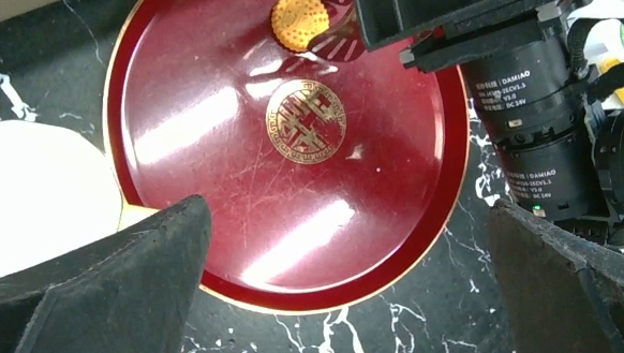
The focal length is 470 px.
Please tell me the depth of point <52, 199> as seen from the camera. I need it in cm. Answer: ~23 cm
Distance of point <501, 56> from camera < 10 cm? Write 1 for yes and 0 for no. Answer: 0
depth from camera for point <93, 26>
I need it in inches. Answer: ~13 in
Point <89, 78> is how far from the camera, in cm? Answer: ~34 cm
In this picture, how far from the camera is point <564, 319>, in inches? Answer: ~4 in
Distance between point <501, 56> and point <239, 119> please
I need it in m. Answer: ~0.21 m
